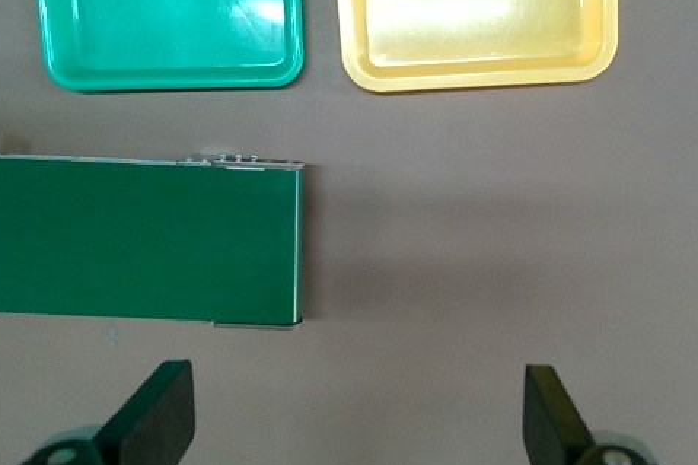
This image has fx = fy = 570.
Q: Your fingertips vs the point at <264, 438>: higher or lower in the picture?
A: The fingertips are higher in the picture.
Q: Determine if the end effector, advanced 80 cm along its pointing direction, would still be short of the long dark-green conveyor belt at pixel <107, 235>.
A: No
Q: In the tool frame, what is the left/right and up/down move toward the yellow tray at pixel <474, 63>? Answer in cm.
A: In the gripper frame, pointing the fingers straight at the yellow tray at pixel <474, 63> calls for a shift of 8.7 cm right and 12.2 cm up.
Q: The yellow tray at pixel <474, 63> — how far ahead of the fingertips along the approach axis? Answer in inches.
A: Approx. 16.4 in.
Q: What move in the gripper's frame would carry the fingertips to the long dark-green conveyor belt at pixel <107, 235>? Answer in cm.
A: The fingertips will meet the long dark-green conveyor belt at pixel <107, 235> after a gripper-frame move of 26.0 cm left, 4.0 cm down and 35.8 cm forward.
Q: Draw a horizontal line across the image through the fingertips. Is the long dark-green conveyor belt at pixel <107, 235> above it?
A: Yes.
